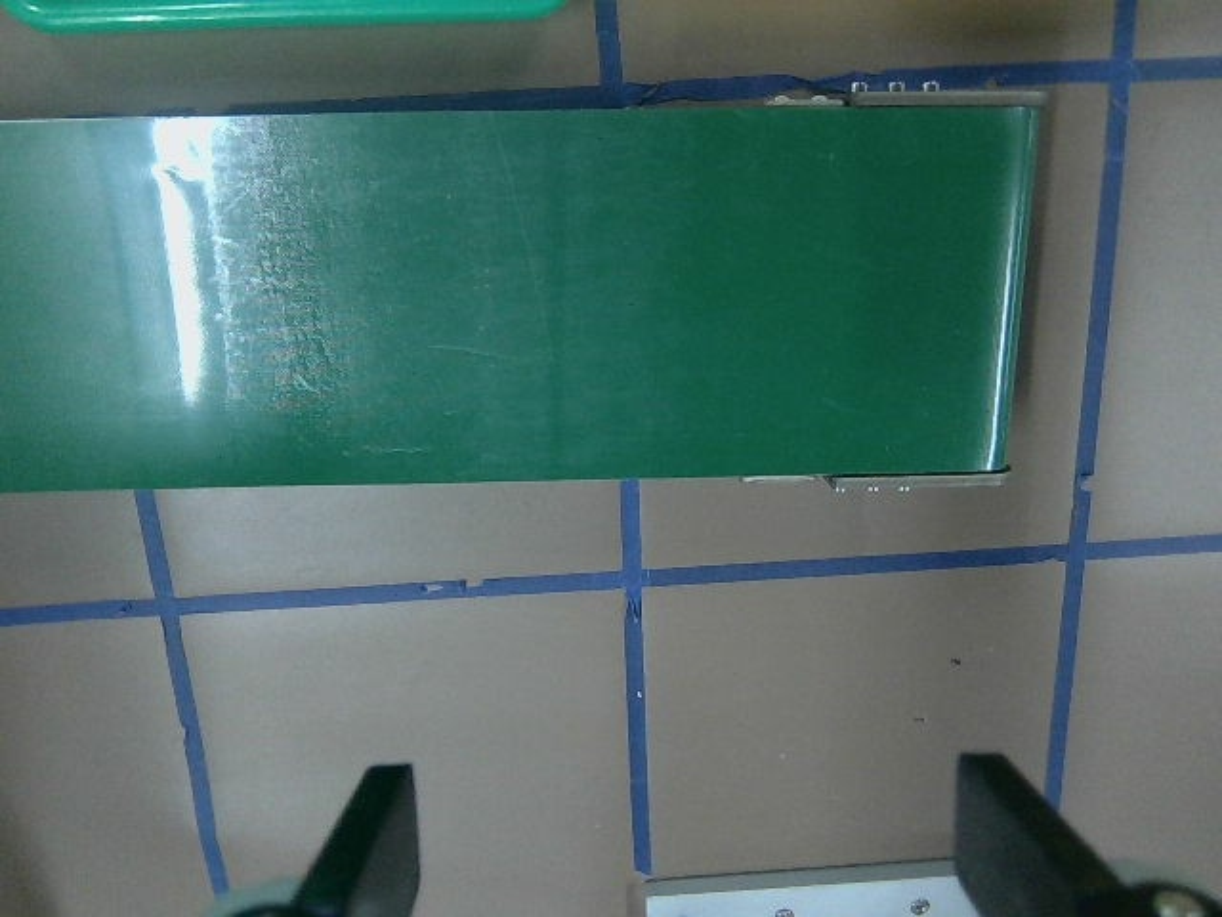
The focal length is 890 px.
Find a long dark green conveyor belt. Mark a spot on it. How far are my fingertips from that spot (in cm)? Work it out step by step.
Where the fingertips would meet: pixel (680, 778), depth ~ 16.0 cm
Long dark green conveyor belt: pixel (676, 291), depth ~ 36.3 cm
Forward = object depth - fingertip depth = 36.3 - 16.0 = 20.3 cm
Right of the fingertips ~ 1.4 cm
Down from the fingertips ~ -12.6 cm
Total distance = sqrt(forward**2 + right**2 + down**2) = sqrt(20.3**2 + 1.4**2 + (-12.6)**2) = 23.9 cm
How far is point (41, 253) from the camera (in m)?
0.351
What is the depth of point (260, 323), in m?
0.362
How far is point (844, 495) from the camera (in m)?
0.462
